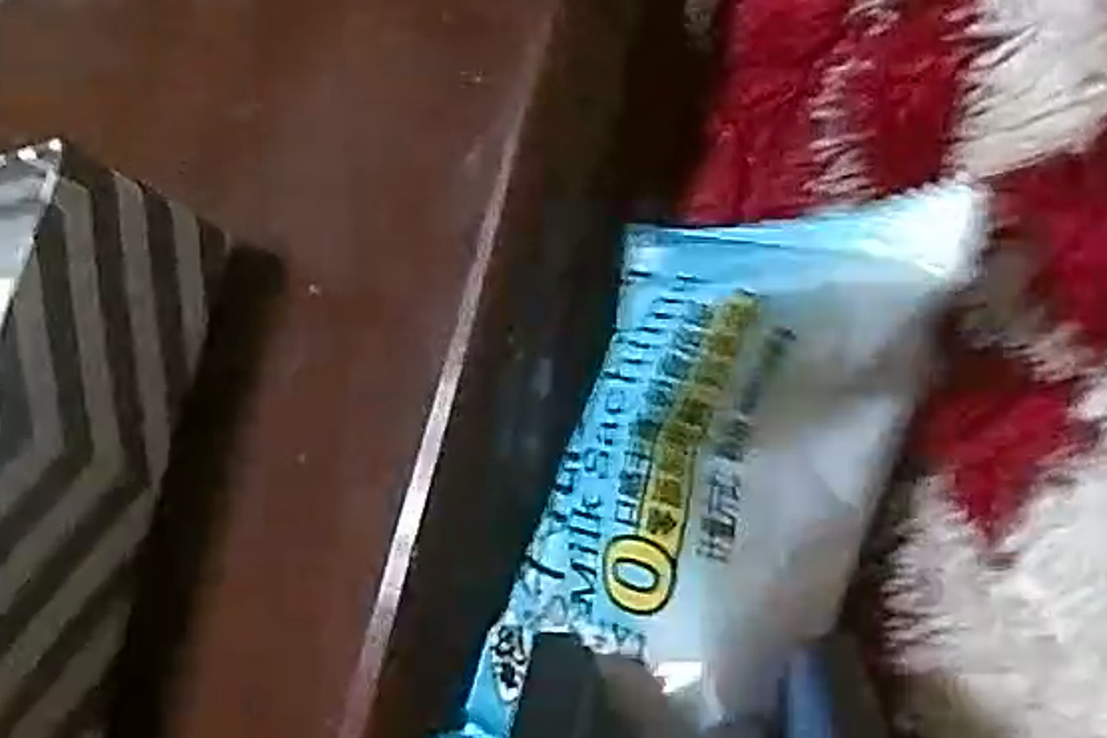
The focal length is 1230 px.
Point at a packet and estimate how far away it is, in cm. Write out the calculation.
Position in the image: (772, 356)
Edges: (556, 482), (849, 582)
Size in the image = √((849 - 556)² + (582 - 482)²) = 310 px
Physical size ≈ 3.1 cm
Depth = focal length × physical size / size in the image = 1230 × 3.1 / 310 = 12.3 cm
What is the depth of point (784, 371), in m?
0.121
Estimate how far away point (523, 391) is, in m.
0.161
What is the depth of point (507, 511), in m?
0.158
